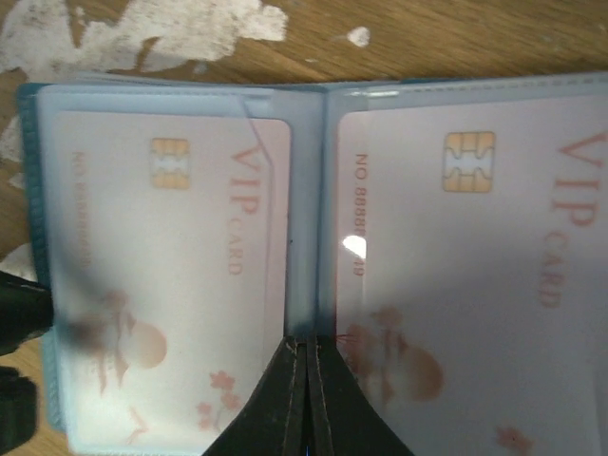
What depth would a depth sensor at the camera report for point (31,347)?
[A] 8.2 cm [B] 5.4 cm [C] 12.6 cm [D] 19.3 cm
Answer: C
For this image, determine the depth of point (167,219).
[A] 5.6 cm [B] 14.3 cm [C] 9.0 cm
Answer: C
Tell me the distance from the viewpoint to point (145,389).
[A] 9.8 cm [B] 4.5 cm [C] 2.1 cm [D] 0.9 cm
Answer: A
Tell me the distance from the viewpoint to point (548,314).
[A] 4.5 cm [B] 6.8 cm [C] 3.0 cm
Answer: B
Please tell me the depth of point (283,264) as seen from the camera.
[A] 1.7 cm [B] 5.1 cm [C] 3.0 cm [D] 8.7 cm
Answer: D
